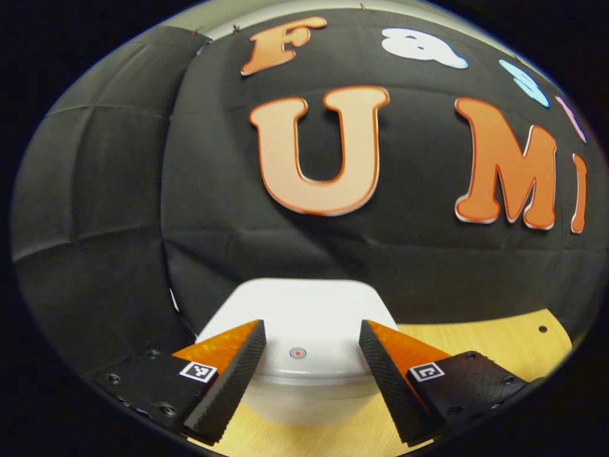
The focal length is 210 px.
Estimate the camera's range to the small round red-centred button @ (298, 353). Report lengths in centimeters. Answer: approximately 15.7 cm
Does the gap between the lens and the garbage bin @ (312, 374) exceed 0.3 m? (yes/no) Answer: no
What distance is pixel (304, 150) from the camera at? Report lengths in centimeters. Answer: approximately 43.6 cm
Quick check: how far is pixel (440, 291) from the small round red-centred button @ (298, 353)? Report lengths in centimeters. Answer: approximately 43.5 cm
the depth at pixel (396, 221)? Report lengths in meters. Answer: approximately 0.396 m
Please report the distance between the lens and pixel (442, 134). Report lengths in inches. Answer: approximately 12.1 in
